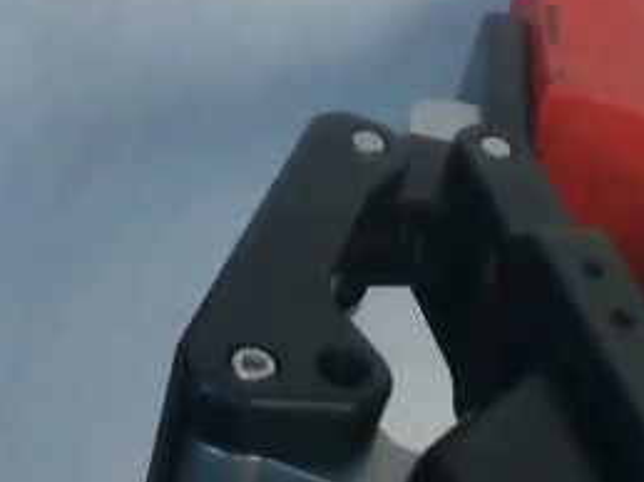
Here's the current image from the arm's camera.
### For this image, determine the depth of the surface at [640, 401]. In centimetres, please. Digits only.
14.1

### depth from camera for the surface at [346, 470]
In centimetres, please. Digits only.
15.4

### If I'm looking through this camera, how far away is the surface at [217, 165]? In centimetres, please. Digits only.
29.6

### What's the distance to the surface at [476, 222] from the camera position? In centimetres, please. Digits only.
18.8

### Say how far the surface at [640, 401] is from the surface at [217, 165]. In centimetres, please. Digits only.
16.6

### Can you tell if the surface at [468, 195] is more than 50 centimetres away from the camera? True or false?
False

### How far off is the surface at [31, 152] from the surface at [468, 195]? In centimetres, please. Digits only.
13.2

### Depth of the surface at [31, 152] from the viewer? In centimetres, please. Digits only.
29.9

